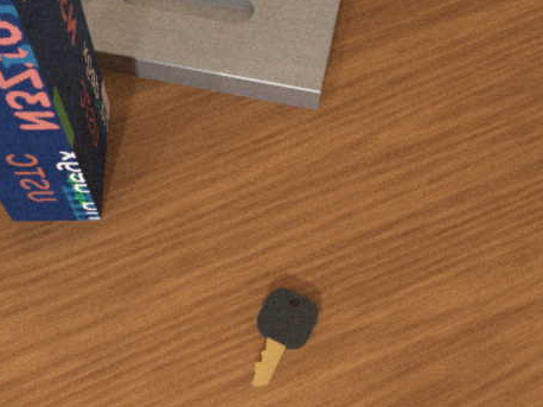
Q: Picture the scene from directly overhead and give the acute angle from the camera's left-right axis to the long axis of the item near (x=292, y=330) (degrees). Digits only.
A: 65
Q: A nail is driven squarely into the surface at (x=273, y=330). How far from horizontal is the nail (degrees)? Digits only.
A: 89
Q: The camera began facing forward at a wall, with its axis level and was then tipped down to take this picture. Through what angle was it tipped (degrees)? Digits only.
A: 62
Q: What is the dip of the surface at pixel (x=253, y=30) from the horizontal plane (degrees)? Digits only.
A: 0
